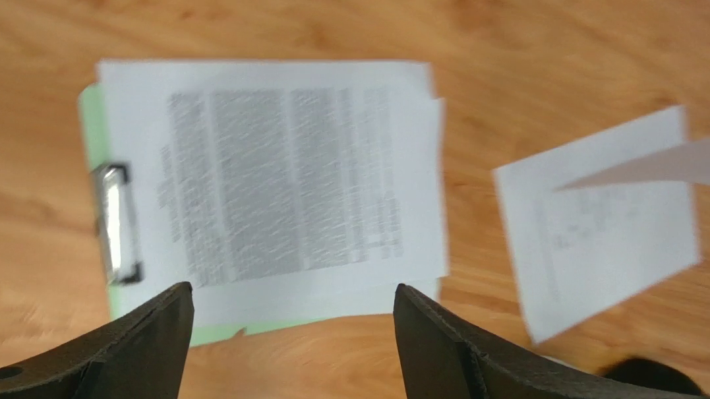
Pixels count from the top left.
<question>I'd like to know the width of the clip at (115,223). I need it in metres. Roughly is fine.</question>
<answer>approximately 0.03 metres</answer>
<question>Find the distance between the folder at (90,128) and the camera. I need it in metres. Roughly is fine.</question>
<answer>approximately 0.33 metres</answer>
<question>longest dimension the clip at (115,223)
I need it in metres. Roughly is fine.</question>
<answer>approximately 0.10 metres</answer>
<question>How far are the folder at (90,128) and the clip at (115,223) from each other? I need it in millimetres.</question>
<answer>approximately 76 millimetres</answer>
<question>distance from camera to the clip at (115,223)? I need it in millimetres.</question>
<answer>approximately 344 millimetres</answer>
